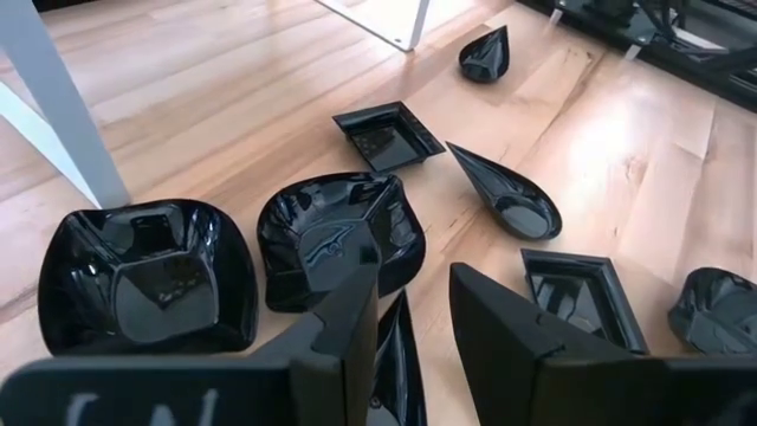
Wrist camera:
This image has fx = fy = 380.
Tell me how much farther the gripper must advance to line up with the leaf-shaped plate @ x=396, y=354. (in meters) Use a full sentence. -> The forward distance from the fingertips along the tool axis to the leaf-shaped plate @ x=396, y=354 is 0.051 meters.
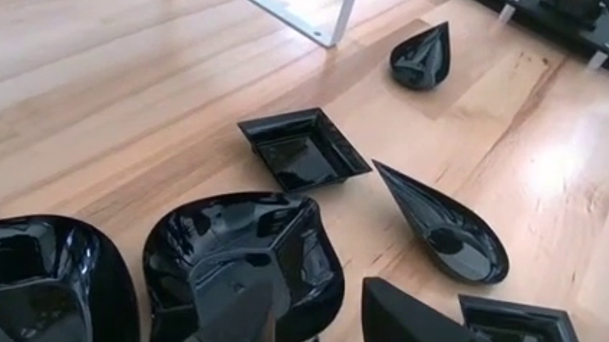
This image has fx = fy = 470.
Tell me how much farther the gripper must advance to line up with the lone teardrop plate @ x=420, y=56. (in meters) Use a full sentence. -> The forward distance from the fingertips along the tool axis to the lone teardrop plate @ x=420, y=56 is 0.321 meters.
